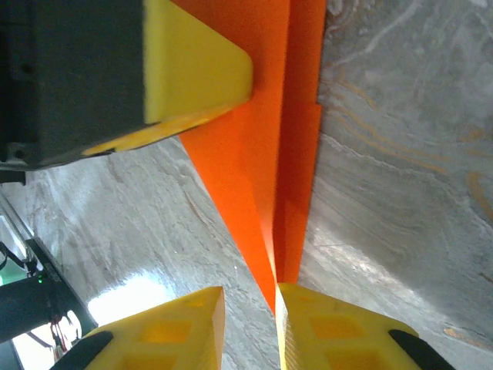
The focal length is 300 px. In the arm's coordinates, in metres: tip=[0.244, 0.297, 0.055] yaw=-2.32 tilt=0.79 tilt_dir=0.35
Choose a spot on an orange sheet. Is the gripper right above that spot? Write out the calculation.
Orange sheet: pixel (252, 156)
Spot straight below the gripper: (316, 262)
Error right in the image ≈ -0.029 m
Error up in the image ≈ 0.043 m
Image right, in the arm's axes = (cos(yaw), sin(yaw)) = (cos(-2.32), sin(-2.32)) = (-0.681, -0.732)
Image up, in the arm's axes = (-sin(yaw), cos(yaw)) = (0.732, -0.681)
Move = error right × image right + error up × image up = -0.029 × (-0.681, -0.732) + 0.043 × (0.732, -0.681) = (0.051, -0.008) m
New position = tip + move = (0.244, 0.297) + (0.051, -0.008) = (0.295, 0.289) m
Length of the move = √(0.051² + (-0.008)²) = 0.052 m
Lined up (within 0.02 m)? 0.052 ≥ 0.02, so no
